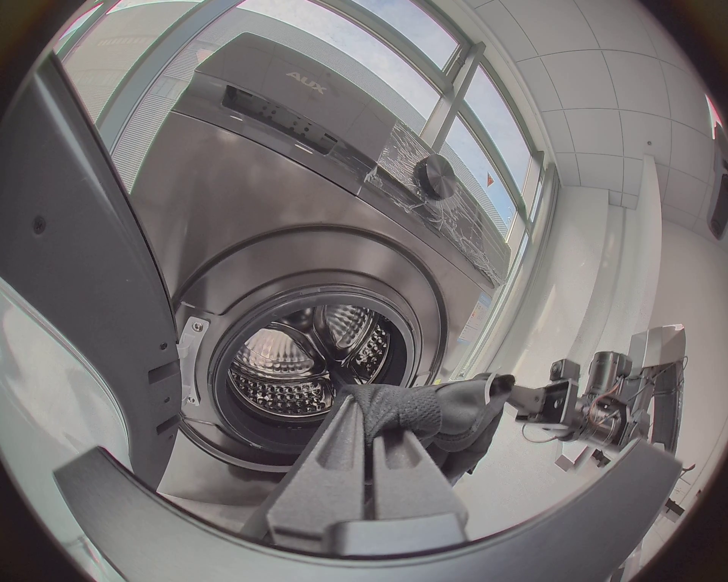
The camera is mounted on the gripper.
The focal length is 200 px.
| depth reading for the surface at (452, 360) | 40 cm |
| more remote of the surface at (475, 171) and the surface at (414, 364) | The surface at (475, 171) |
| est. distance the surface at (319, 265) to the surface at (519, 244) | 241 cm |
